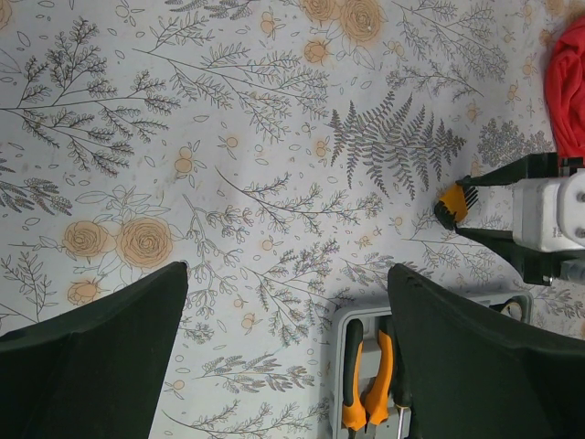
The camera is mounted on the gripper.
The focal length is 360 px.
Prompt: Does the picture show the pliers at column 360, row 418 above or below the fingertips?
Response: below

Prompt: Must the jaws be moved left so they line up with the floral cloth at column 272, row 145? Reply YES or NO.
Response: YES

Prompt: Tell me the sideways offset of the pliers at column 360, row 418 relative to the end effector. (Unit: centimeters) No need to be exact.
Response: 7 right

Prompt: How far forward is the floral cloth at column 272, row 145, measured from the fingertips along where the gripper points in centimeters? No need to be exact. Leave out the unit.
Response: 16

